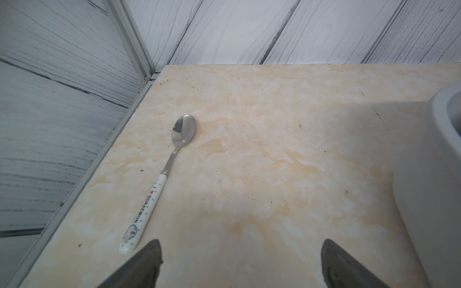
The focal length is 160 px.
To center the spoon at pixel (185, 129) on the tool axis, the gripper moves 0.07 meters left and 0.01 meters up.
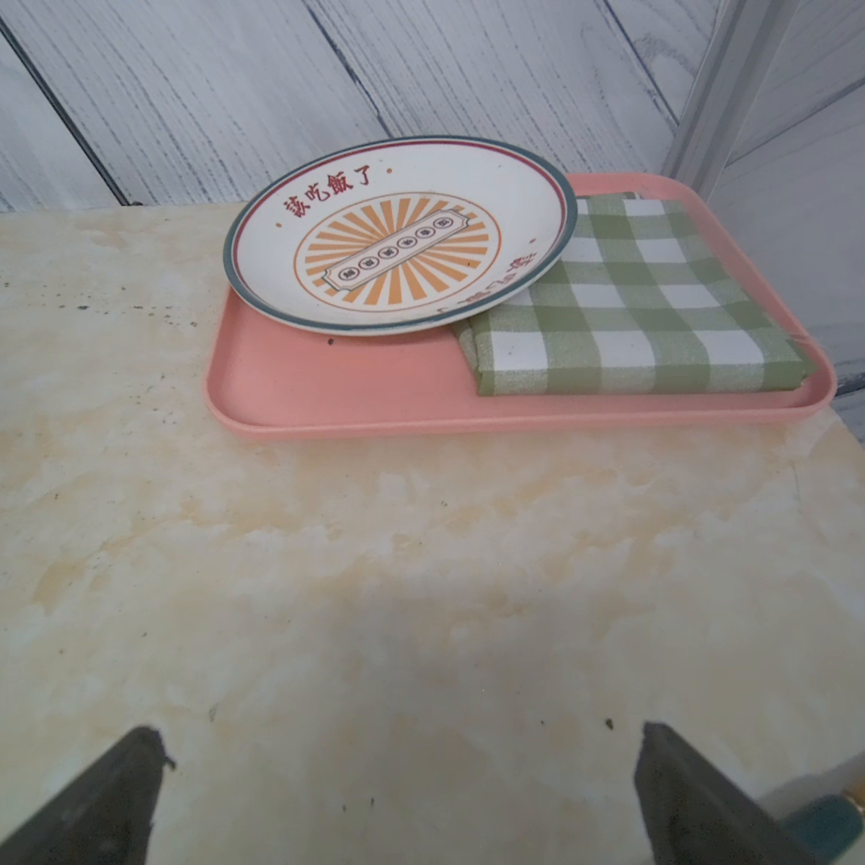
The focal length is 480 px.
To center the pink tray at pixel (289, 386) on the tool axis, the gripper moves 0.06 meters left and 0.01 meters up.
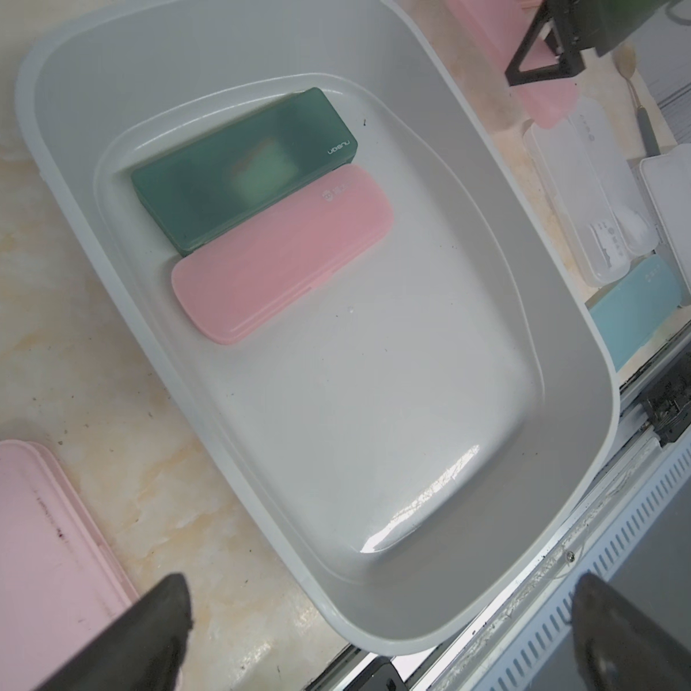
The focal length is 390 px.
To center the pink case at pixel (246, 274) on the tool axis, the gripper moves 0.10 meters left and 0.01 meters up.
